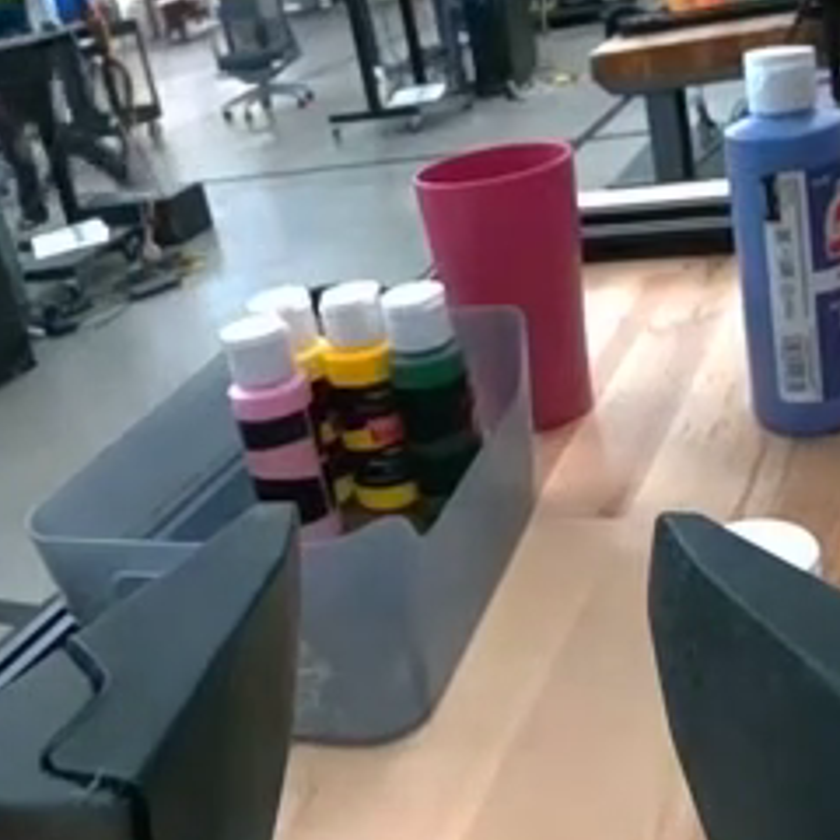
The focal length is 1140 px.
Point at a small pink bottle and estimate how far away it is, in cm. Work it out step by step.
Location: (271, 393)
Edge pixels: (252, 315), (294, 507)
Apparent size = √((294 - 252)² + (507 - 315)²) = 197 px
Actual size ≈ 8.0 cm
Distance from the camera = focal length · actual size / apparent size = 1140 · 8.0 / 197 = 46.3 cm
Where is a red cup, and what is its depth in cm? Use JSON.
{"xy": [495, 194], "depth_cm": 50.8}
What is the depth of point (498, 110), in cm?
515.3
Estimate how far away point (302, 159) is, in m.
5.393
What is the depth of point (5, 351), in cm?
367.4
